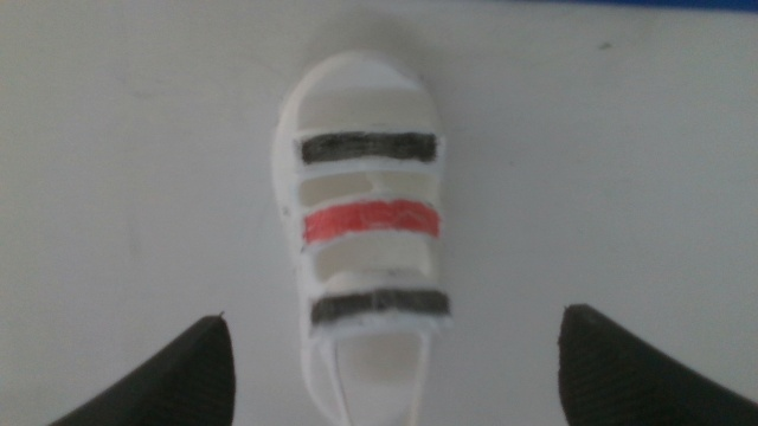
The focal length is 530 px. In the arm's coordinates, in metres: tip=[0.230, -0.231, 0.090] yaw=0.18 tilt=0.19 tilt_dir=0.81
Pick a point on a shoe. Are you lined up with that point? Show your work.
Shoe: pixel (368, 237)
Where the gripper would land: (379, 290)
Error right in the image ~ -0.002 m
Error up in the image ~ 0.014 m
Image right, in the arm's axes = (cos(yaw), sin(yaw)) = (cos(0.18), sin(0.18)) = (0.984, 0.179)
Image up, in the arm's axes = (-sin(yaw), cos(yaw)) = (-0.179, 0.984)
Move = error right * image right + error up * image up = -0.002 * (0.984, 0.179) + 0.014 * (-0.179, 0.984) = (-0.004, 0.013) m
New position = tip + move = (0.230, -0.231) + (-0.004, 0.013) = (0.226, -0.218) m
Length of the move = sqrt((-0.004)**2 + 0.013**2) = 0.014 m
Lined up (within 0.02 m)? 0.014 < 0.02, so yes
